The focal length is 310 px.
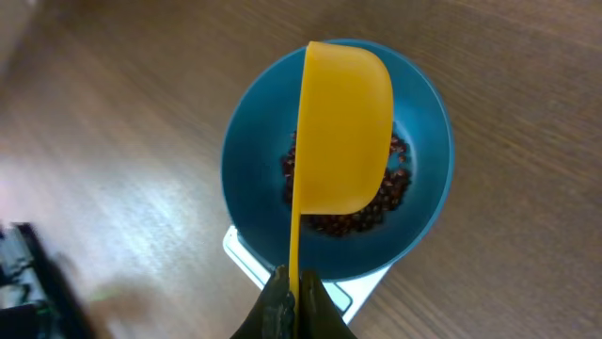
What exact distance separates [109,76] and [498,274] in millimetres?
600

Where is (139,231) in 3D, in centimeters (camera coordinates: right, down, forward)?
(-22.0, 8.6, 42.0)

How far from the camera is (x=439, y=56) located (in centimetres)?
28.7

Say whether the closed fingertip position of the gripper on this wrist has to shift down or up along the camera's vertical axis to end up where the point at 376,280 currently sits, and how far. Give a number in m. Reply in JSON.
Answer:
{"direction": "down", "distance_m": 0.060}

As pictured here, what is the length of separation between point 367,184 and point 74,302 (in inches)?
21.22

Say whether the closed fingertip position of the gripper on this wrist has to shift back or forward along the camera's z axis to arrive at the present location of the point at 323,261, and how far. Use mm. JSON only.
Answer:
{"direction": "forward", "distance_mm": 133}

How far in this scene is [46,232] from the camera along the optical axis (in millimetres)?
518

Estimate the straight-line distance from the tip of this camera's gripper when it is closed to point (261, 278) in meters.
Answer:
0.23

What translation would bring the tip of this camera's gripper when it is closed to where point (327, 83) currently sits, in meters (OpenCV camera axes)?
(0.010, -0.063, 0.006)

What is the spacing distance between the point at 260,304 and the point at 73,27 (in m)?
0.74

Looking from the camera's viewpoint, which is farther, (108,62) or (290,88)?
(108,62)

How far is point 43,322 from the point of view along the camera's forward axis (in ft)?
1.38

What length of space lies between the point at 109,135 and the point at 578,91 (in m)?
0.58

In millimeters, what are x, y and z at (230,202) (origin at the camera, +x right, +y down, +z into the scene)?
(-53, 27, 240)

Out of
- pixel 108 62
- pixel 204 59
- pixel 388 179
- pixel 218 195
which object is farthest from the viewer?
pixel 108 62

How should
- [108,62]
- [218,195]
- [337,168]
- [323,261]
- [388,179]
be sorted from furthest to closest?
[108,62], [218,195], [388,179], [323,261], [337,168]

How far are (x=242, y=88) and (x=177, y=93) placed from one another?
4.45 inches

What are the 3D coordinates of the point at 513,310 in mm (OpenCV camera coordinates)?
(165, 109, 233)

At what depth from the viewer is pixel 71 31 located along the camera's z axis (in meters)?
0.59

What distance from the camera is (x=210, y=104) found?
0.40 m

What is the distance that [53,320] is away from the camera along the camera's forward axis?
0.42 metres

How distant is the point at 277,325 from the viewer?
0.06 metres

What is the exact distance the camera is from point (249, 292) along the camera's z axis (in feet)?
1.09

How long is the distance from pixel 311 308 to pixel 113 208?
476 millimetres

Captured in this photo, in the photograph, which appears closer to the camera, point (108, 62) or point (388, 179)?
point (388, 179)

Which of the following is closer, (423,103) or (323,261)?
(423,103)

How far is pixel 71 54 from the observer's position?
0.58m
